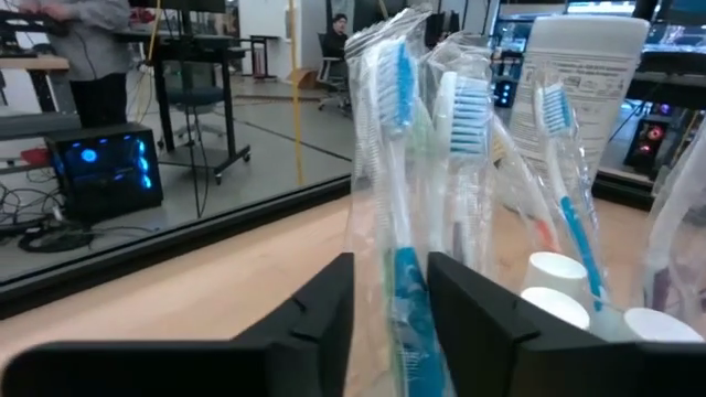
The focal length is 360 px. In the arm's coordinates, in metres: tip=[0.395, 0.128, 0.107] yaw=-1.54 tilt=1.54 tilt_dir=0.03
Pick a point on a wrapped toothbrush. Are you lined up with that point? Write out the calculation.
Wrapped toothbrush: pixel (399, 289)
Spot straight below the gripper: (388, 264)
Error right in the picture ≈ 0.004 m
Error up in the picture ≈ -0.004 m
Picture right, in the arm's axes = (cos(yaw), sin(yaw)) = (cos(-1.54), sin(-1.54)) = (0.031, -1.000)
Picture up, in the arm's axes = (-sin(yaw), cos(yaw)) = (1.000, 0.031)
Move = error right × picture right + error up × picture up = 0.004 × (0.031, -1.000) + (-0.004) × (1.000, 0.031) = (-0.004, -0.004) m
New position = tip + move = (0.395, 0.128) + (-0.004, -0.004) = (0.391, 0.124) m
Length of the move = √((-0.004)² + (-0.004)²) = 0.006 m
Lined up (within 0.02 m)? 0.006 < 0.02, so yes
